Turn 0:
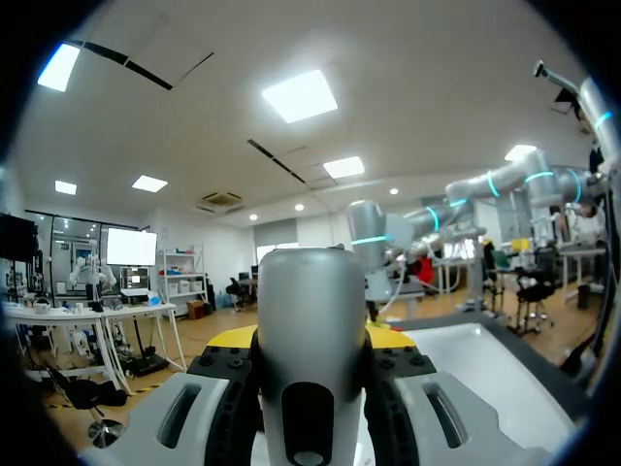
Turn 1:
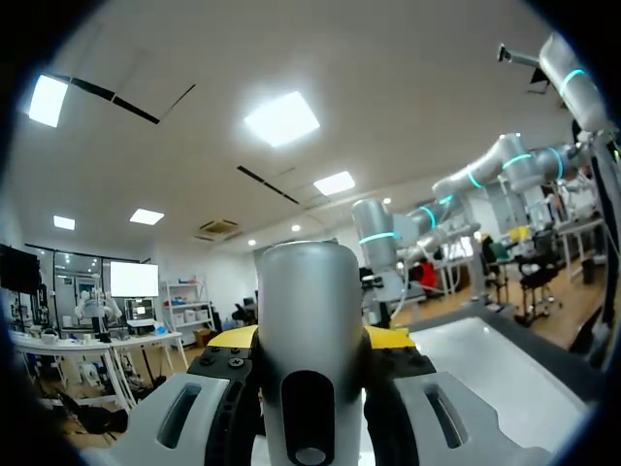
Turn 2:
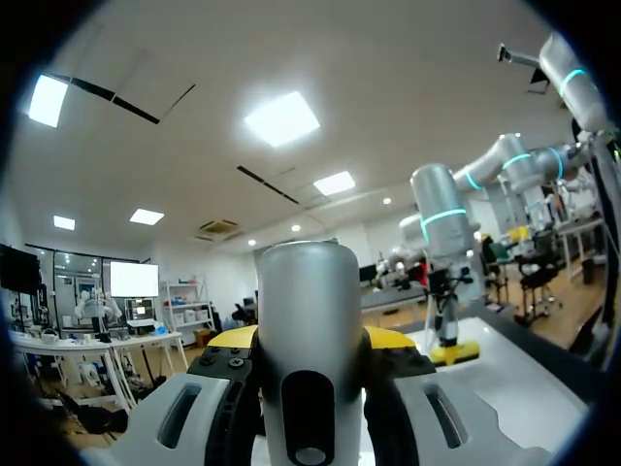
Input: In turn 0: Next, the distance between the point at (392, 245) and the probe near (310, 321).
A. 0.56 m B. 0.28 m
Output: A
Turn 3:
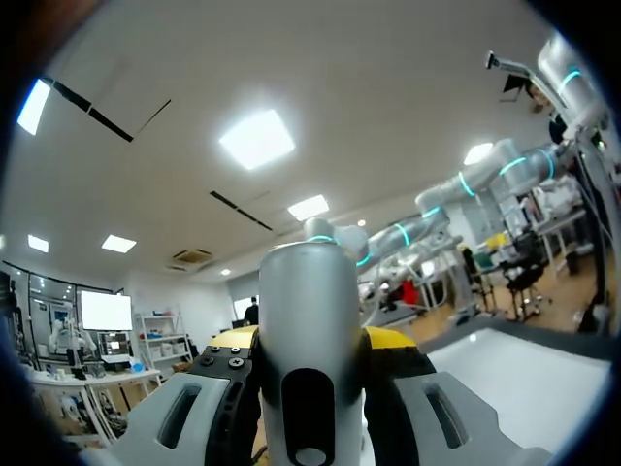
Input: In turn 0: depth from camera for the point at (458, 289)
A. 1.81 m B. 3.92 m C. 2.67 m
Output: B
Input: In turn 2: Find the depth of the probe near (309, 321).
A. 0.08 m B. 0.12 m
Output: A
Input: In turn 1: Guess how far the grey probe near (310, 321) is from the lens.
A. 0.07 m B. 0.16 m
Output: A
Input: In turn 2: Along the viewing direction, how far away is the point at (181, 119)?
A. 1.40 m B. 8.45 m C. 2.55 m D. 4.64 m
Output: A
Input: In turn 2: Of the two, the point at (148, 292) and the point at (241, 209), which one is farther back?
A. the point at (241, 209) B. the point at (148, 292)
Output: A
